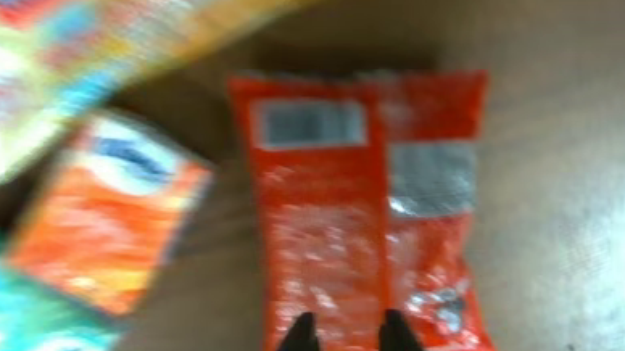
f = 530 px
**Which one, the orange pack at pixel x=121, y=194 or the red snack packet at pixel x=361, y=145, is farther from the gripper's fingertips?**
The orange pack

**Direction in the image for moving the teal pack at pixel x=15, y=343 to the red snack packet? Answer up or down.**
Up

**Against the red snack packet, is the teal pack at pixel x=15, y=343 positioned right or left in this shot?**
Left

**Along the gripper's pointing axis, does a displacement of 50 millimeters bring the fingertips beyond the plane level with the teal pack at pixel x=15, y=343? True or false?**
False

